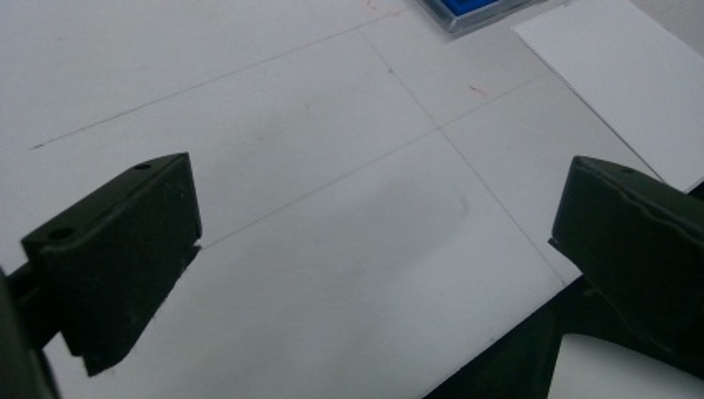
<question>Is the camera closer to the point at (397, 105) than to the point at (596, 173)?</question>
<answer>no</answer>
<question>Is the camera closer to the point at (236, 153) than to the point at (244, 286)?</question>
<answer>no</answer>
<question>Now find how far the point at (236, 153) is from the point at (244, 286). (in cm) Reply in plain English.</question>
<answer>I'd say 7.3 centimeters.</answer>
